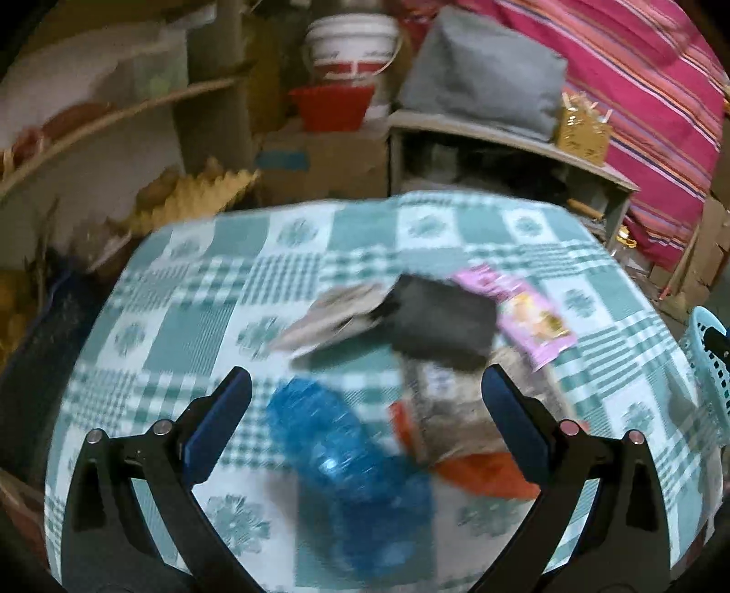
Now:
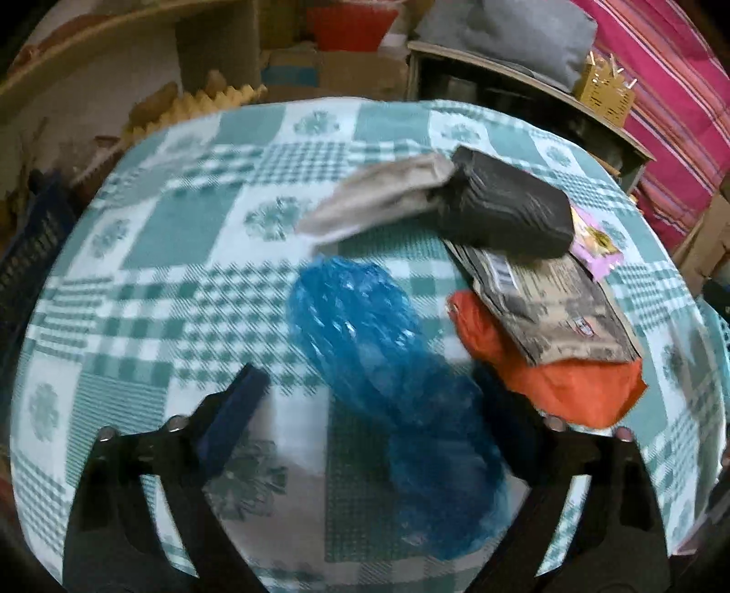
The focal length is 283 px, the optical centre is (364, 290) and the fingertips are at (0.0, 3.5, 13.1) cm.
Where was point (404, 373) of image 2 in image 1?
[343, 467]
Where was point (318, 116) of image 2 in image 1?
[298, 224]
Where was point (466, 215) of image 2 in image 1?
[403, 333]
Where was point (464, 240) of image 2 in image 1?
[410, 351]
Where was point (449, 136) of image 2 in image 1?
[416, 231]
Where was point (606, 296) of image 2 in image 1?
[548, 382]
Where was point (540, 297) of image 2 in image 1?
[473, 397]
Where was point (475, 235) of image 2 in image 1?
[416, 349]
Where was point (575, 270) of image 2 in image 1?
[516, 364]
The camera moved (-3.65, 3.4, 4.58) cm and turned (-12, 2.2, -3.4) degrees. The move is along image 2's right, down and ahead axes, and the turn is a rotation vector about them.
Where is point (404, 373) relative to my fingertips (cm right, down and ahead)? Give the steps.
In image 1: (343, 467)
Lens distortion: too large to triangulate
Depth by eye ~ 9.5 cm
Right of the camera = (x - centre x) * depth / focal length = (404 - 364) * 9.5 / 283 = 1.3 cm
Down from the camera = (y - centre y) * depth / focal length = (373 - 290) * 9.5 / 283 = 2.8 cm
From the fingertips = (right, down, depth) - fingertips = (1.3, 2.8, 9.5) - (0.0, 3.5, 13.1) = (1.3, -0.7, -3.6) cm
Is that point where the fingertips would close? maybe
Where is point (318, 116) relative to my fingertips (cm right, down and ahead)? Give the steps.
In image 1: (298, 224)
Lens distortion: too large to triangulate
Depth by eye ~ 25.9 cm
Right of the camera ~ -5.0 cm
Down from the camera ~ -18.7 cm
From the fingertips = (right, down, depth) - fingertips = (-5.0, -18.7, 25.9) - (0.0, 3.5, 13.1) = (-5.0, -22.2, 12.8) cm
Is that point where the fingertips would close? no
